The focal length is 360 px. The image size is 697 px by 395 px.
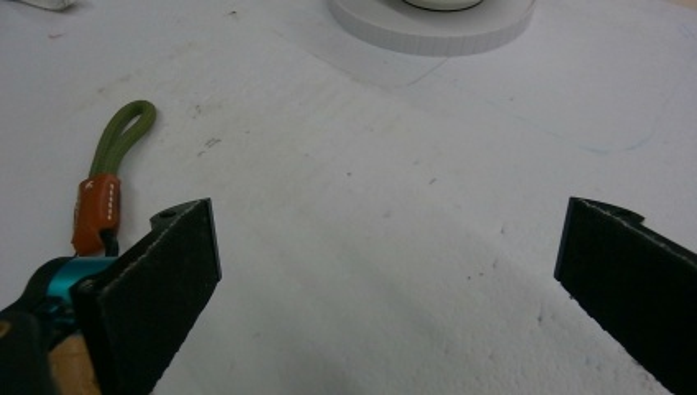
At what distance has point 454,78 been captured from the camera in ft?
0.778

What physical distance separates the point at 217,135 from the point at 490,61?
18.8 cm

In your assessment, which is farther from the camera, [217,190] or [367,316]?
[217,190]

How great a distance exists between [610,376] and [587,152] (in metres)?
0.118

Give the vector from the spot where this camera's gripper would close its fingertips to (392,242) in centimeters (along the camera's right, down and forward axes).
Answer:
(1.2, 1.5, 5.6)

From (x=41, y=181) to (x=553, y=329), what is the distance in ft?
0.855

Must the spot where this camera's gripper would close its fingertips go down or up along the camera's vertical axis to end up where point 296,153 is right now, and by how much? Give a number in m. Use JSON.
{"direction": "up", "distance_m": 0.031}

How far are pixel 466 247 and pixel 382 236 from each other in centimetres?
3.9

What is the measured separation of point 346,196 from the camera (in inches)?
7.22

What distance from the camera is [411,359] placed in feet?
0.456

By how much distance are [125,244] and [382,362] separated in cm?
13.0

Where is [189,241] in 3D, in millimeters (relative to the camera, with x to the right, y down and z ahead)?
(-36, 10, 81)

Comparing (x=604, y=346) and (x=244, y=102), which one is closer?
(x=604, y=346)

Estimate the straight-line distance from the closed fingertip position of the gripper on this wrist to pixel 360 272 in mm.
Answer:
55

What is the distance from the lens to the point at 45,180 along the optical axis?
19.2 centimetres

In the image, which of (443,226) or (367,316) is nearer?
(367,316)

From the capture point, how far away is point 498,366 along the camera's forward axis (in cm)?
13.7

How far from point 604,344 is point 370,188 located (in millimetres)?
119

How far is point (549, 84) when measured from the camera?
23.2cm

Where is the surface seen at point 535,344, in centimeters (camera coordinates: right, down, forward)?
(7.4, 5.9, 14.1)

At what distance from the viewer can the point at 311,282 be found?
157 mm

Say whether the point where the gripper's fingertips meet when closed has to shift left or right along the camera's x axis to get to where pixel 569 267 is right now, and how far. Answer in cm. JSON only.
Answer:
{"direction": "right", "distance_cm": 4.8}

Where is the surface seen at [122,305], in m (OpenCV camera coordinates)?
(-0.038, 0.018, 0.059)

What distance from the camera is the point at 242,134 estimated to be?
210 millimetres

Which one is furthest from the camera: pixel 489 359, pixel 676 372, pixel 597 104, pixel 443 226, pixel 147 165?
pixel 597 104

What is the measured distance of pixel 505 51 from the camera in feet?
0.831

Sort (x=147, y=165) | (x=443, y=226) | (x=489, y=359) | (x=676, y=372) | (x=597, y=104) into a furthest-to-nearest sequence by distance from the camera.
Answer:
(x=597, y=104) > (x=147, y=165) > (x=443, y=226) > (x=489, y=359) > (x=676, y=372)
